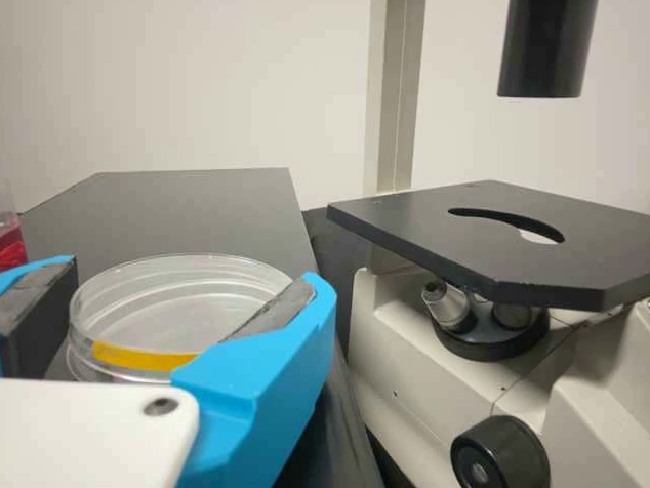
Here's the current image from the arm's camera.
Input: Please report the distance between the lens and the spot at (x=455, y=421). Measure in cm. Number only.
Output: 29.6
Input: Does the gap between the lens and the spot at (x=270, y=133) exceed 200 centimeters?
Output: No.
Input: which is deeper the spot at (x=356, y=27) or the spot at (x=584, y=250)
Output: spot at (x=356, y=27)
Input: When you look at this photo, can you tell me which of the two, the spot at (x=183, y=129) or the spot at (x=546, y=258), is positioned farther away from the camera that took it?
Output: spot at (x=183, y=129)
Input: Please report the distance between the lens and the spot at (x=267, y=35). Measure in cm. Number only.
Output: 95.0
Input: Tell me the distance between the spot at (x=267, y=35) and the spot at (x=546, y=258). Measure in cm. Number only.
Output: 87.8
